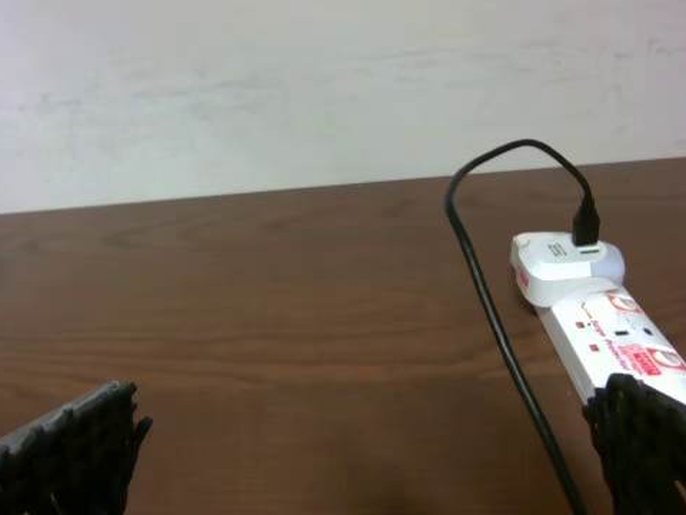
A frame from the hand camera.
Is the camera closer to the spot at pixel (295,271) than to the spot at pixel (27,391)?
No

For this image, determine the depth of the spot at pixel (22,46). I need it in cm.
54.2 centimetres

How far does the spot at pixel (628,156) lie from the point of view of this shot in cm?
58.7 centimetres

